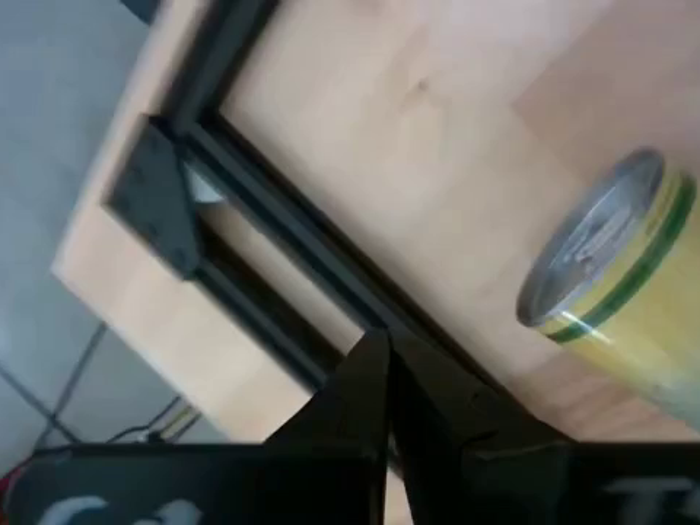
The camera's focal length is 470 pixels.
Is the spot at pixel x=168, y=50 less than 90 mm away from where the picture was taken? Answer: no
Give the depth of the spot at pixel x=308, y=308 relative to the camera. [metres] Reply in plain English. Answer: The camera sees the spot at pixel x=308, y=308 at a depth of 0.248 m.
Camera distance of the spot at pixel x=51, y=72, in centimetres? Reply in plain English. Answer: Relative to the camera, the spot at pixel x=51, y=72 sits at a depth of 128.3 cm.
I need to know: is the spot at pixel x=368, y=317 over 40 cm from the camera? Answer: no
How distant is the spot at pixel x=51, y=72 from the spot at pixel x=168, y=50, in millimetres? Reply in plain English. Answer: Taking depth into account, the spot at pixel x=168, y=50 and the spot at pixel x=51, y=72 are 1388 mm apart.
